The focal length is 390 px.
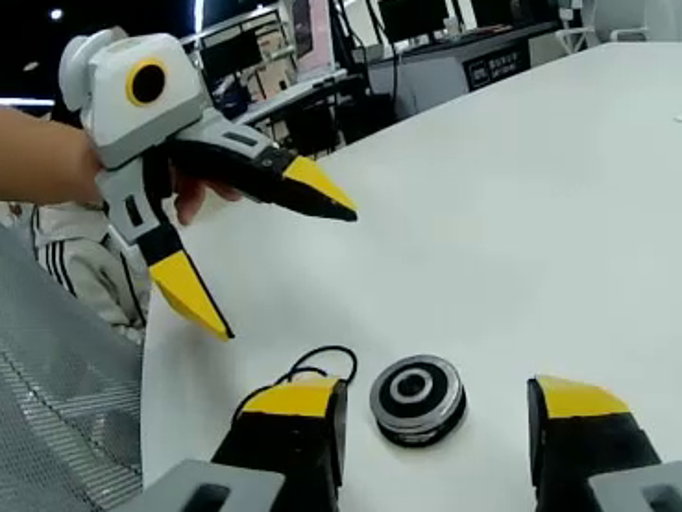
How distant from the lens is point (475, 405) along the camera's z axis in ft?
0.538

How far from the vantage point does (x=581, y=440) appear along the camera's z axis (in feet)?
0.215

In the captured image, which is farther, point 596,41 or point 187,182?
point 596,41

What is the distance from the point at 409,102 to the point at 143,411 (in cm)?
236.6

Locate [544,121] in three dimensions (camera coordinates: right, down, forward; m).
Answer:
(0.258, -0.171, 0.432)

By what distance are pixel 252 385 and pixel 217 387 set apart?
0.030m

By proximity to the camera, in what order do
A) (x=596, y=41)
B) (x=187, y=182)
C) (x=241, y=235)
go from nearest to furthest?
1. (x=187, y=182)
2. (x=241, y=235)
3. (x=596, y=41)

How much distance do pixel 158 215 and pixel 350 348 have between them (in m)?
0.134

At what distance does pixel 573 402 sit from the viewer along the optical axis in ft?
0.258

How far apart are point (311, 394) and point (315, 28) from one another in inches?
31.07

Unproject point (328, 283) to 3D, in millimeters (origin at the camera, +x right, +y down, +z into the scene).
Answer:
(-10, 22, 305)

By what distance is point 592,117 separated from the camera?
0.386m

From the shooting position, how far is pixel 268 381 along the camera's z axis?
0.769 feet

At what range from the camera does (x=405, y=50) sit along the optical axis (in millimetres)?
2199

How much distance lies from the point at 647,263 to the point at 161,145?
12.12 inches

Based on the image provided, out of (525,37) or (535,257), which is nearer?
(535,257)

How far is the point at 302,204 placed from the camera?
0.226 meters

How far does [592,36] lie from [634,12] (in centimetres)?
31.8

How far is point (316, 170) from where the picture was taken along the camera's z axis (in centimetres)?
22.5

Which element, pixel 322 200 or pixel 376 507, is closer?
pixel 376 507

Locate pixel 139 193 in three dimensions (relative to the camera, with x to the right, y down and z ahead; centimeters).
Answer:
(-11.8, -3.1, 20.4)

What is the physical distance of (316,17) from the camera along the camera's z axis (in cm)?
69.4

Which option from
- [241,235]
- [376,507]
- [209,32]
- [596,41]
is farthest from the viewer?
[209,32]
